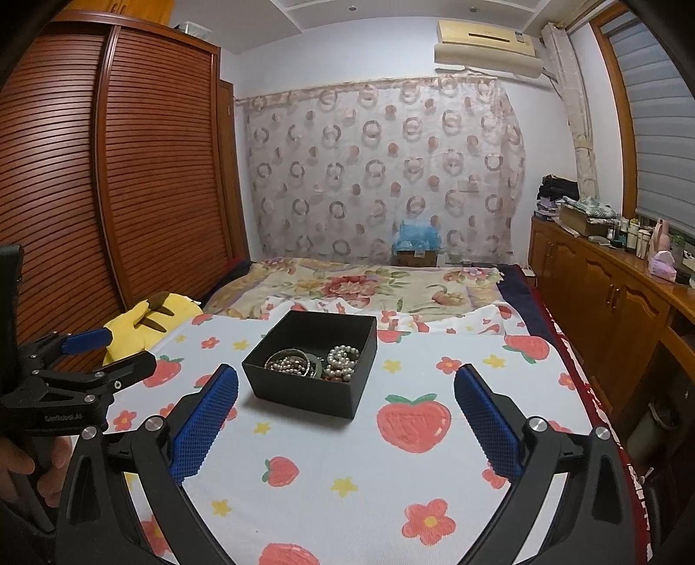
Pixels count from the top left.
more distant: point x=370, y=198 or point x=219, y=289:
Point x=370, y=198.
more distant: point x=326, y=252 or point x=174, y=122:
Point x=326, y=252.
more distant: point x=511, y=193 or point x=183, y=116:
Point x=511, y=193.
